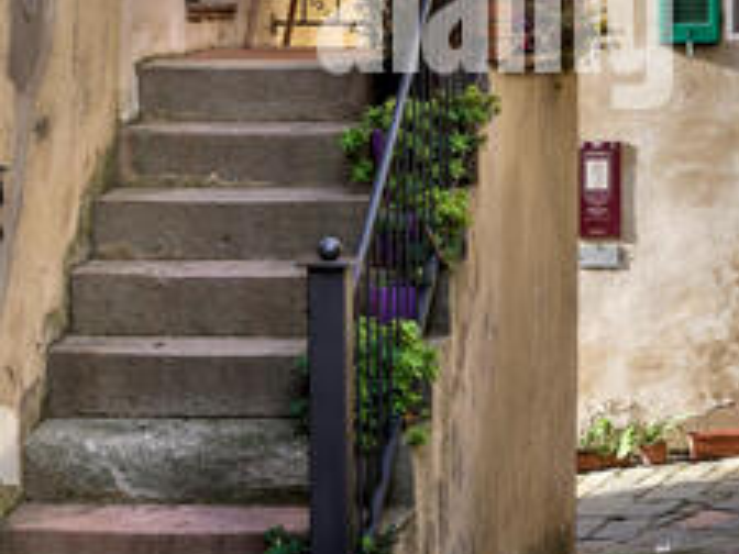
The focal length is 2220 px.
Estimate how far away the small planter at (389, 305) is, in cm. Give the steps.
Edges: (367, 303), (418, 303)
True size ≈ 16.0 cm
Size in pixels = 418 − 367 = 51 px
Distance = focal length × true size / size in pixels = 2220 × 16.0 / 51 = 696.5 cm
